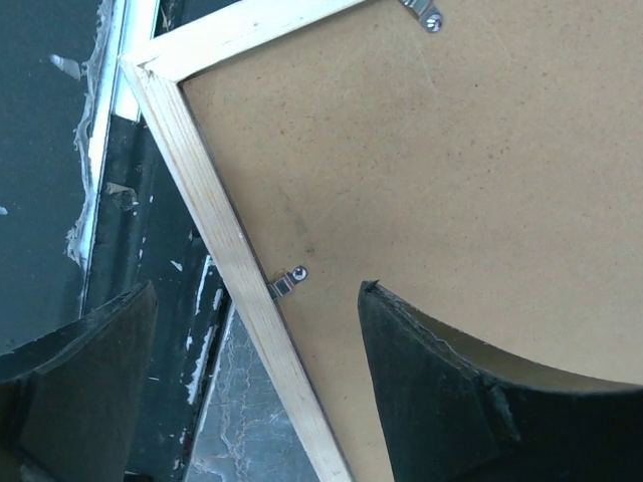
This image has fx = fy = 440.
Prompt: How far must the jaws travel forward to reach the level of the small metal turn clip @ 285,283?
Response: 2.5 centimeters

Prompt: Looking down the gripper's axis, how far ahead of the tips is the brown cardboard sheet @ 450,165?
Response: 5.9 centimeters

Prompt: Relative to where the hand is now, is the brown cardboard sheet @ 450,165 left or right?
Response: right

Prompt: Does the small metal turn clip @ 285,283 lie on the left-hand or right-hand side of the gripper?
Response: right

